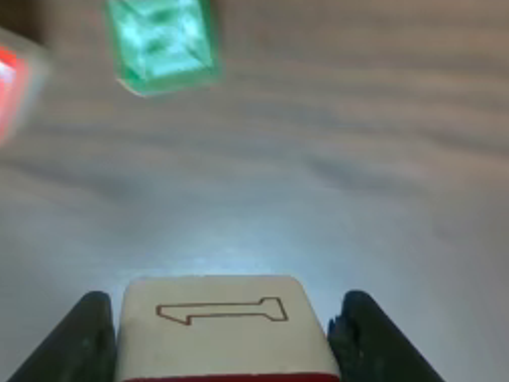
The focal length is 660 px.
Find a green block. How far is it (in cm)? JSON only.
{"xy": [158, 15], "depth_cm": 20.1}
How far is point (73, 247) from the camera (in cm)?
24.7
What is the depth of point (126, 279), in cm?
24.9
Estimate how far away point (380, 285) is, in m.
0.250
